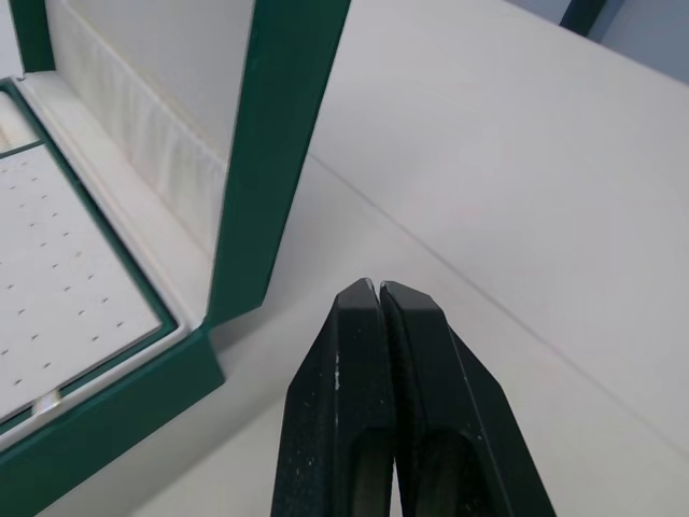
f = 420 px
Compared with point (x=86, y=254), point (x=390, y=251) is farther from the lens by eighty-five millimetres.
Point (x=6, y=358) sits one hundred fifty-three millimetres from the camera.
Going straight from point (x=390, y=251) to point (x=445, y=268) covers thirty-six millimetres.
